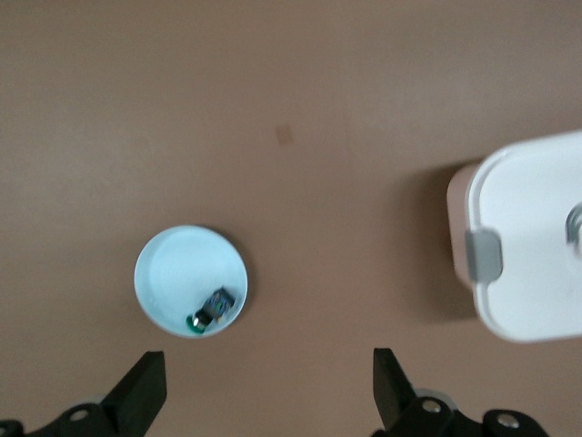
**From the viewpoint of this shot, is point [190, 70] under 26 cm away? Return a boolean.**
false

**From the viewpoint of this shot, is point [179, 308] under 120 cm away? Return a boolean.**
true

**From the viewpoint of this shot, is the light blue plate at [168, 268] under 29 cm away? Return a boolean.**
false

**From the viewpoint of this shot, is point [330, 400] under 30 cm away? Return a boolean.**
false

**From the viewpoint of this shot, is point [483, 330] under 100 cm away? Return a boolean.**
true

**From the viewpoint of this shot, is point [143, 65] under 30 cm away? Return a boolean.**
false

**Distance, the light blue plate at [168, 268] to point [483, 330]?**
53.6 cm

